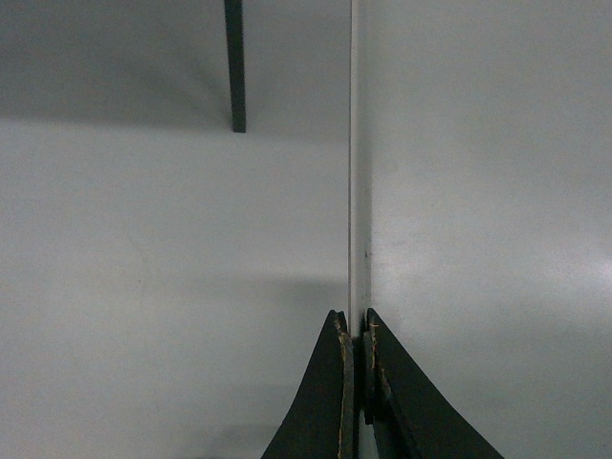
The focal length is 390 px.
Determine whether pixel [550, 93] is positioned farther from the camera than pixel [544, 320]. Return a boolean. True
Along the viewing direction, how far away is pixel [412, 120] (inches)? 4.8 inches
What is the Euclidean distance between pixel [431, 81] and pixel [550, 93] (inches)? 1.8 inches
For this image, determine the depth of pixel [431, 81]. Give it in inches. 5.0 inches
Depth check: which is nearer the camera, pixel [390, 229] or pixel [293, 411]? Pixel [293, 411]
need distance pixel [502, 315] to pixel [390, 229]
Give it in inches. 1.6 inches
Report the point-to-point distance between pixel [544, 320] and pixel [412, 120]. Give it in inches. 2.8 inches
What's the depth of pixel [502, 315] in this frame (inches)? 4.3 inches
